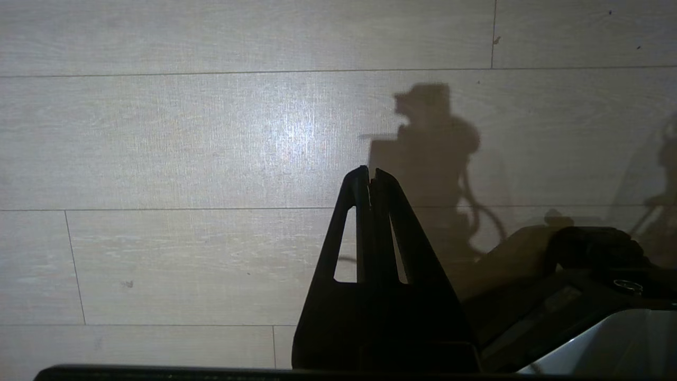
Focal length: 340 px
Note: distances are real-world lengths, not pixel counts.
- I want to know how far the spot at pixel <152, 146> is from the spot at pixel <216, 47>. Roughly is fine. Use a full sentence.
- Going straight from the spot at pixel <152, 146> to the spot at pixel <216, 47> covers 0.17 metres.
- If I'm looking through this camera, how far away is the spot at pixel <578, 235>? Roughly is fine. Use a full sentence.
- From the viewpoint of this photo, the spot at pixel <578, 235> is 0.45 metres away.
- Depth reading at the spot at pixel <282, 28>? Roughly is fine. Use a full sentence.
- In camera coordinates, the spot at pixel <282, 28> has a depth of 0.47 metres.
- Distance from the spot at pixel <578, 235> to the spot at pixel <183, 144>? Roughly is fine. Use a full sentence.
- In the real scene, the spot at pixel <183, 144> and the spot at pixel <578, 235> are separated by 0.56 metres, point to point.
